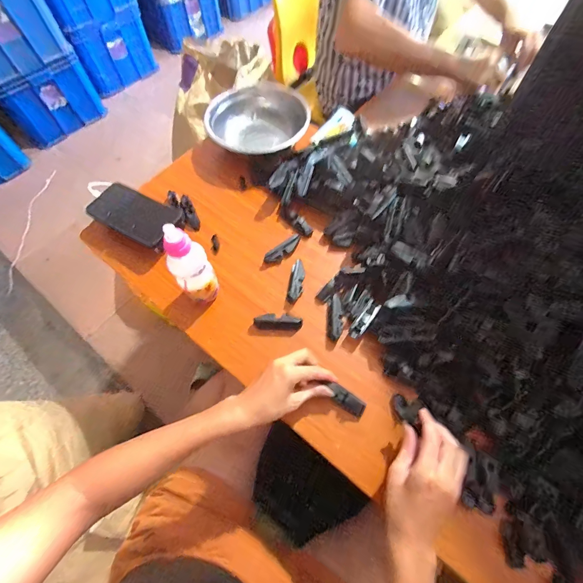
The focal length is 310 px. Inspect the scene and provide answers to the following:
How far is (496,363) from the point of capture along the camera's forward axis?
1.284 ft

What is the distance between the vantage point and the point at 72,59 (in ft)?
5.192

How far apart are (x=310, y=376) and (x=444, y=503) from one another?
0.190 metres

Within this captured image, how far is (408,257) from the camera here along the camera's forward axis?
1.496 ft

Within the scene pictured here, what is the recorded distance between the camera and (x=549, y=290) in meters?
0.380

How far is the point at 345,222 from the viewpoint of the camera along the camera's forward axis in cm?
53.3

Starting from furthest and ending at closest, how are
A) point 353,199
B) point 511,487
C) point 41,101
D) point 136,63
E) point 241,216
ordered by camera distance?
point 136,63
point 41,101
point 241,216
point 353,199
point 511,487

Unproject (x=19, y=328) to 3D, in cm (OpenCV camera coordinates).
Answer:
(-110.7, 15.0, 127.1)

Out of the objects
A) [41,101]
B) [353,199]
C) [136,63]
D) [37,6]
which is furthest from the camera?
[136,63]

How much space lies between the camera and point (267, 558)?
45.2cm

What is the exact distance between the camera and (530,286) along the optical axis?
1.276ft

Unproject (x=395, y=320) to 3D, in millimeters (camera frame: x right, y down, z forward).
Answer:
(149, 41, 446)

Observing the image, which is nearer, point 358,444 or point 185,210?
point 358,444

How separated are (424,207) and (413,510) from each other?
1.277ft

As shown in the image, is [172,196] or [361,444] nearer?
[361,444]

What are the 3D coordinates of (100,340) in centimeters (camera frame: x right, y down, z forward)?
(-71.3, 18.1, 116.2)

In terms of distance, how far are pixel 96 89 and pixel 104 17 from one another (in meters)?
0.354

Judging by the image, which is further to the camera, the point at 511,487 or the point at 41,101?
the point at 41,101

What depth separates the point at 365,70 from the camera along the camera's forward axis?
850 millimetres

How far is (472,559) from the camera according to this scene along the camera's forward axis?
13.56 inches

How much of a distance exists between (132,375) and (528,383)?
3.478 ft

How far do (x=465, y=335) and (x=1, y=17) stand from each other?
2.088 m

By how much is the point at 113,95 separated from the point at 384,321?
2.266 metres
